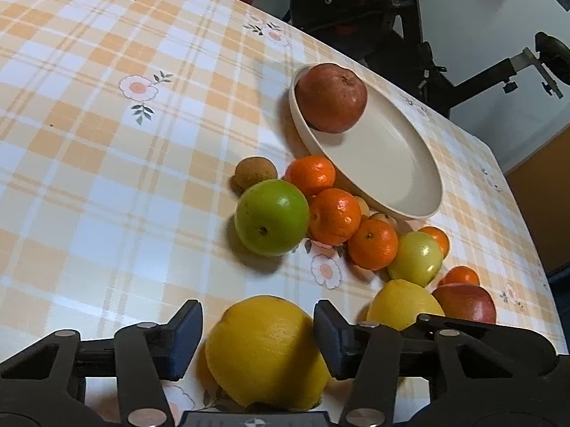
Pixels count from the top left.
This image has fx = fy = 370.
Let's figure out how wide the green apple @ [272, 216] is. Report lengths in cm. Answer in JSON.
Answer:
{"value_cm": 4.4}
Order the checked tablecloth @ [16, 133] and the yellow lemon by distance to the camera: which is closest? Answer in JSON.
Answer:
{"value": "yellow lemon"}
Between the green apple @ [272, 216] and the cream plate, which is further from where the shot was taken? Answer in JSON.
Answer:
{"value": "cream plate"}
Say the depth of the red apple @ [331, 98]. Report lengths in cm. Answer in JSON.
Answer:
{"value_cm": 30.0}
